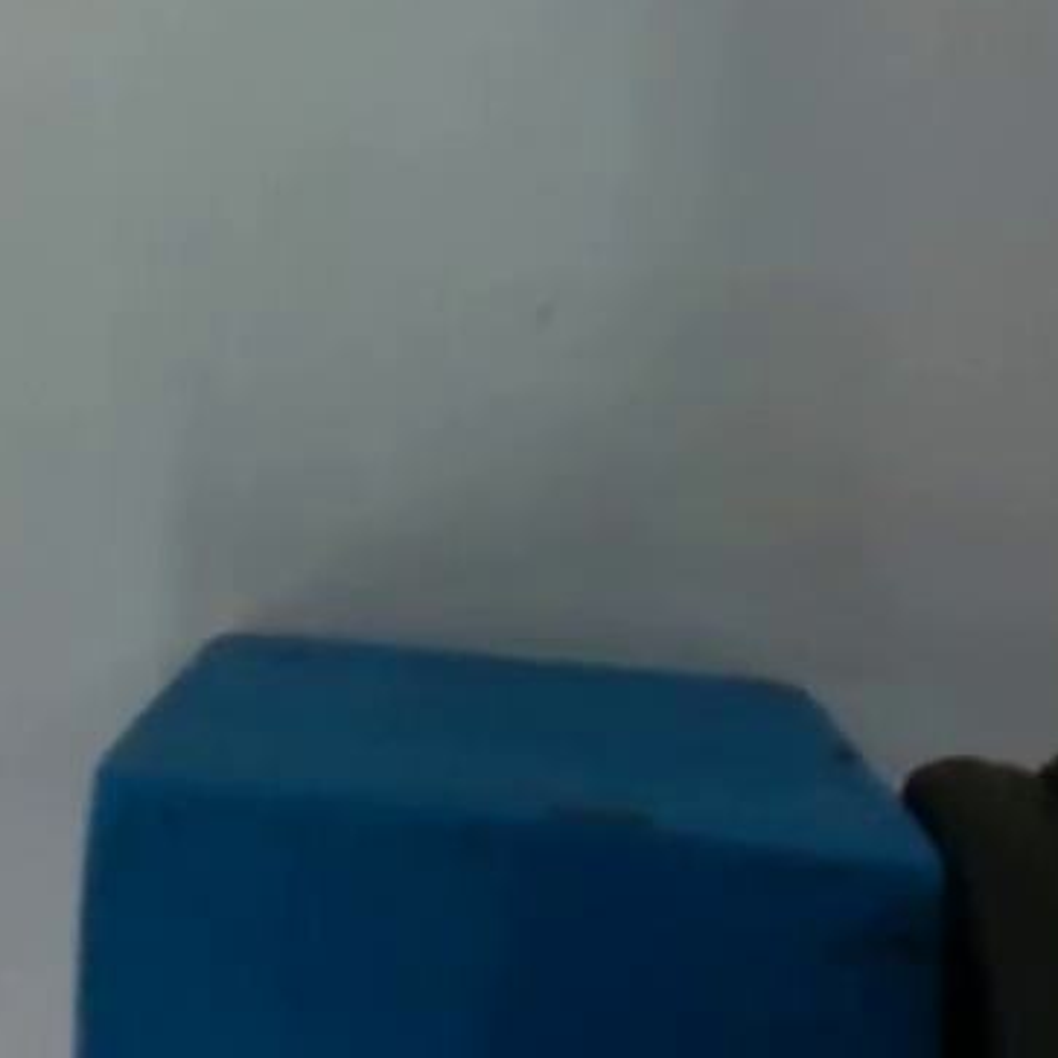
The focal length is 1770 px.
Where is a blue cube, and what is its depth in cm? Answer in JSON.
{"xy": [371, 852], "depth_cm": 10.6}
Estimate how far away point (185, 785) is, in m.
0.11
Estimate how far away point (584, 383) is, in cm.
15.4
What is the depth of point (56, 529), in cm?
15.9
